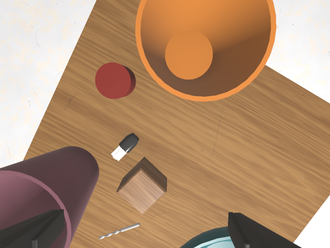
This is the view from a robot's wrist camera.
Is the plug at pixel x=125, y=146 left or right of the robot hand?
left
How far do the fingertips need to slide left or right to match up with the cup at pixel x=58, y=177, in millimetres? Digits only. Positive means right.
-73
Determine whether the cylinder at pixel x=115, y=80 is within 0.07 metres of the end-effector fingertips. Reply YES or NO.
NO
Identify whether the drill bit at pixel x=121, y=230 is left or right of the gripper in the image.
left
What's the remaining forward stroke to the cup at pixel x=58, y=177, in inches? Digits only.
2.2
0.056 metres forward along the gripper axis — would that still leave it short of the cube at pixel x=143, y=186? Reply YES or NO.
YES
